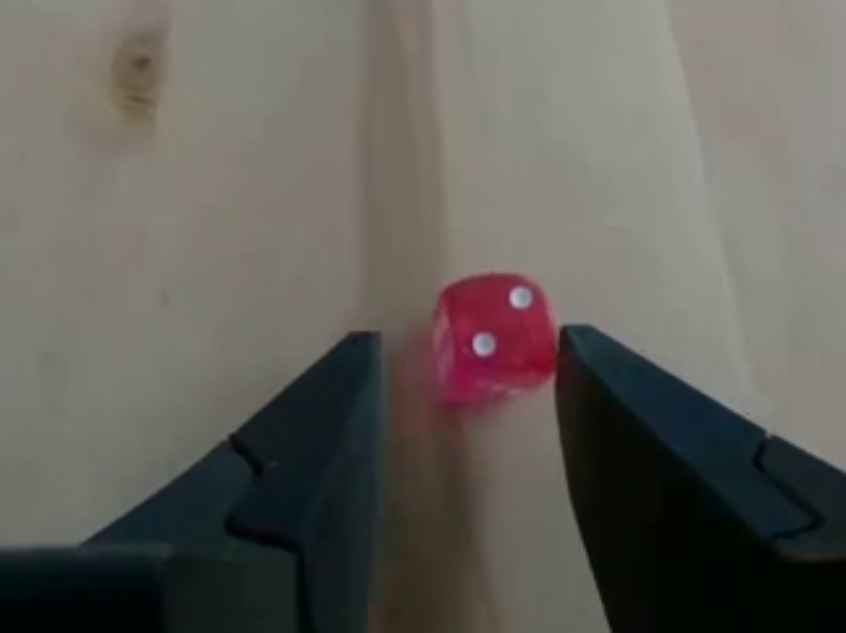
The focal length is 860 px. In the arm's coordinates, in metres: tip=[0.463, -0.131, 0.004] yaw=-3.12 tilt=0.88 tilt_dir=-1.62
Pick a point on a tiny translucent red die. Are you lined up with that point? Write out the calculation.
Tiny translucent red die: at (495, 342)
Spot straight below the gripper: (487, 377)
Error right in the image ≈ 0.001 m
Error up in the image ≈ 0.004 m
Image right, in the arm's axes = (cos(yaw), sin(yaw)) = (cos(-3.12), sin(-3.12)) = (-1.000, -0.022)
Image up, in the arm's axes = (-sin(yaw), cos(yaw)) = (0.022, -1.000)
Move = error right × image right + error up × image up = 0.001 × (-1.000, -0.022) + 0.004 × (0.022, -1.000) = (-0.001, -0.004) m
New position = tip + move = (0.463, -0.131) + (-0.001, -0.004) = (0.462, -0.135) m
Length of the move = √((-0.001)² + (-0.004)²) = 0.004 m
Lined up (within 0.02 m)? 0.004 < 0.02, so yes
